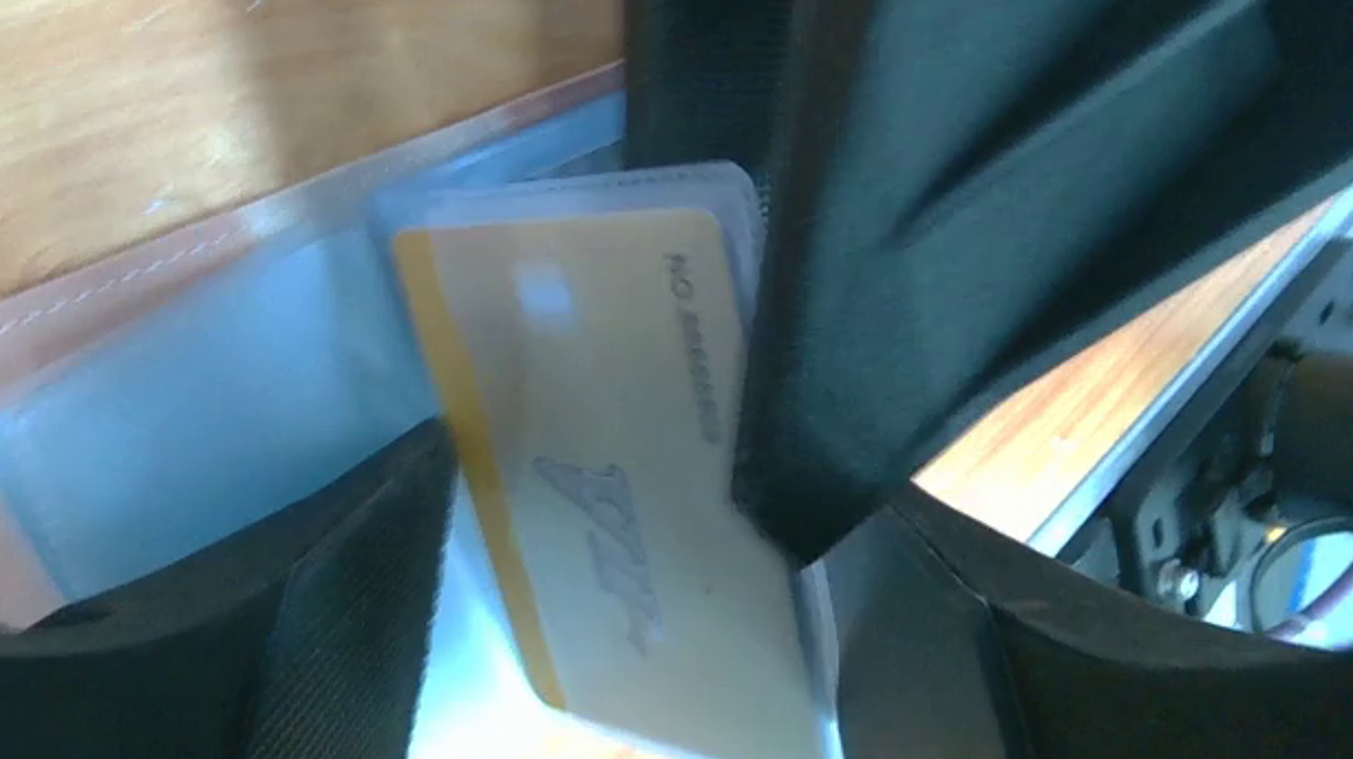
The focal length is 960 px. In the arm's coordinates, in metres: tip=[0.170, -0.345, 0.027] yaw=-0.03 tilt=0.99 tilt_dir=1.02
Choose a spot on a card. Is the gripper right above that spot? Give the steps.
Card: at (579, 329)
Spot straight below the gripper: (548, 421)
Offset right in the image ≈ -0.023 m (measured parallel to the ground, though from here the point appears right of the landing spot)
Offset up in the image ≈ 0.019 m
Image right, in the arm's axes = (cos(yaw), sin(yaw)) = (cos(-0.03), sin(-0.03)) = (1.000, -0.030)
Image up, in the arm's axes = (-sin(yaw), cos(yaw)) = (0.030, 1.000)
Move = offset right * image right + offset up * image up = -0.023 * (1.000, -0.030) + 0.019 * (0.030, 1.000) = (-0.022, 0.020) m
Goal = tip + move = (0.170, -0.345) + (-0.022, 0.020) = (0.148, -0.325) m
Length of the move = sqrt((-0.022)^2 + 0.020^2) = 0.030 m
Lined up (within 0.02 m)? 0.030 >= 0.02, so no
